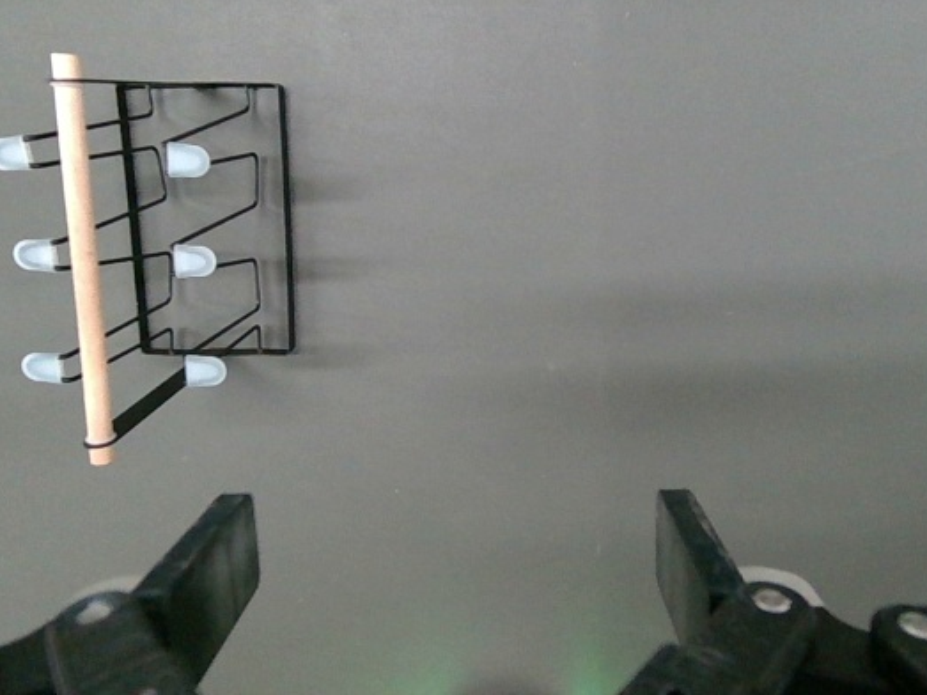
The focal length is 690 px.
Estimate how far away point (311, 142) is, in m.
0.558
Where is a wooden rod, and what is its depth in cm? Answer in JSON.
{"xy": [64, 64], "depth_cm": 37.5}
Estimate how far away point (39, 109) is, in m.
0.556
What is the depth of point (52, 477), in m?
0.630
